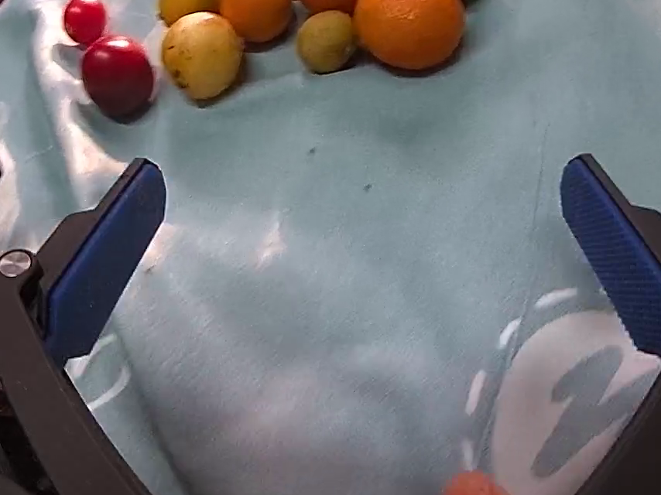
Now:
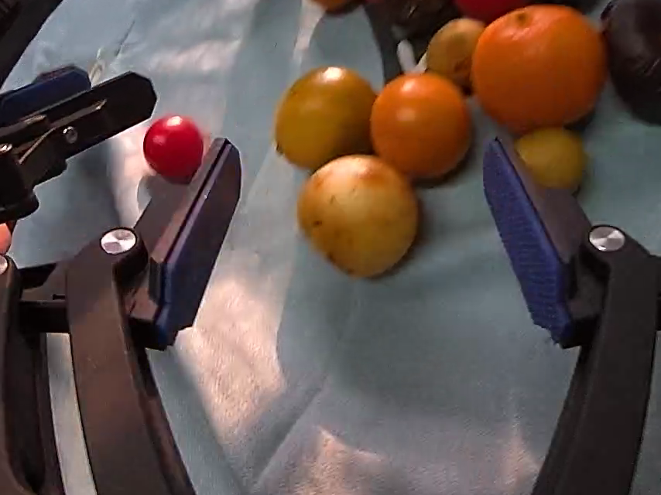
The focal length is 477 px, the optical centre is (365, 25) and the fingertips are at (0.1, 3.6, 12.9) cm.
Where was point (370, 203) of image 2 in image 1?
[207, 34]
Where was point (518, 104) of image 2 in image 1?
out of view
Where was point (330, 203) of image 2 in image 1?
[181, 33]
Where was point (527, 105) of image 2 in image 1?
out of view
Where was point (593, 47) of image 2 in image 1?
out of view
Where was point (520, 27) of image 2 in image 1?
out of view
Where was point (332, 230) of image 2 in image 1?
[179, 51]
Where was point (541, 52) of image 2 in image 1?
out of view
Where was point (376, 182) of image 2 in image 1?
[215, 24]
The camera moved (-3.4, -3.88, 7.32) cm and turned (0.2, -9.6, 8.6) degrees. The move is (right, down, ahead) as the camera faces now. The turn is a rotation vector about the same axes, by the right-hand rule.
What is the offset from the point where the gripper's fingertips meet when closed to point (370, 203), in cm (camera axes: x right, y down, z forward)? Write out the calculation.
In image 1: (207, 34)
Lens distortion: small
With the camera's turn undone = (207, 34) rotated by (-0.2, 9.6, -8.6) degrees = (295, 52)
Disparity in y = 52 − 203 = -151 px
Pixels from centre = 52 − 25 = 27 px
Depth = (focal length × move down − pixels from centre × move ahead) / disparity = (477 × (-3.88) − 27 × 7.32) / (-151) = (-1850.76 − 197.64) / (-151) = -2048.4 / (-151) = 13.6 cm
Right of the camera ≈ 0.2 cm
Down from the camera ≈ 5.3 cm
From the fingertips = (right, down, depth) − fingertips = (0.2, 5.3, 13.6) − (0.1, 3.6, 12.9) = (0.1, 1.7, 0.7) cm
Would closing now pinch that exact spot? maybe
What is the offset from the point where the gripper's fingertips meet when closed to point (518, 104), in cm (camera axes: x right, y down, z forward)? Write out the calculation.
In image 1: out of view, so can't triangulate
Estimated depth ≈ 14.0 cm
Right of the camera ≈ 4.7 cm
Down from the camera ≈ 2.4 cm
From the fingertips = (right, down, depth) − fingertips = (4.7, 2.4, 14.0) − (0.1, 3.6, 12.9) = (4.6, -1.2, 1.1) cm
Would closing now pinch that exact spot? maybe
